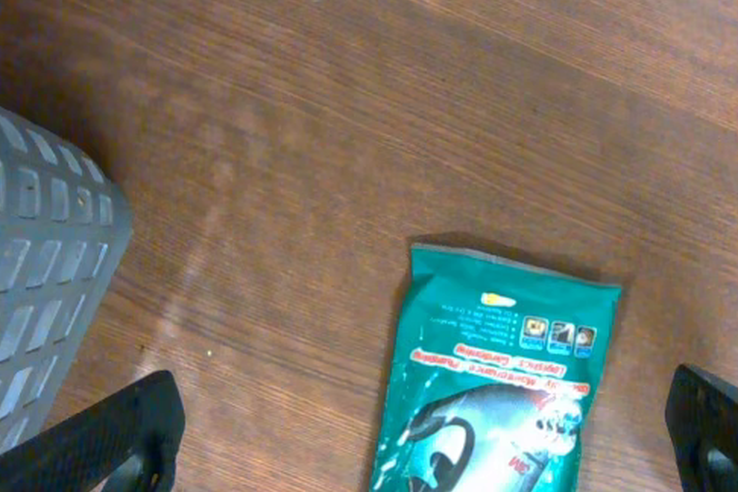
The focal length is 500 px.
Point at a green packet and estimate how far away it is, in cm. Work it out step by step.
Pixel: (506, 322)
Endpoints: (392, 366), (591, 402)
Size in the image = √((591 − 392)² + (402 − 366)²) = 202 px
Physical size ≈ 12.8 cm
Depth = focal length × physical size ÷ size in the image = 500 × 12.8 ÷ 202 = 31.7 cm
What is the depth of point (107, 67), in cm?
33.8
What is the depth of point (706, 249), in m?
0.347
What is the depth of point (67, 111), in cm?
33.4
